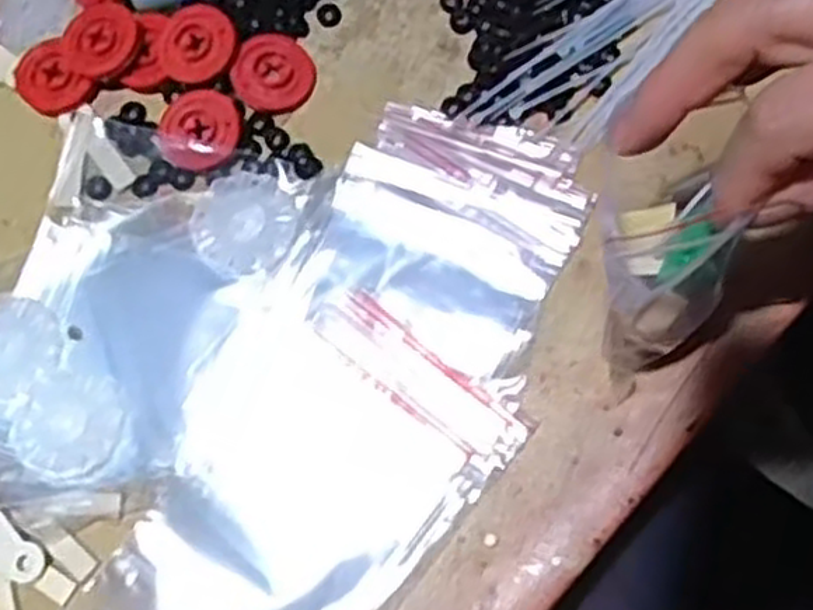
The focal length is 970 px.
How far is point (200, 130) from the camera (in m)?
0.38
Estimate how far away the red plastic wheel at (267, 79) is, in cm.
39.9
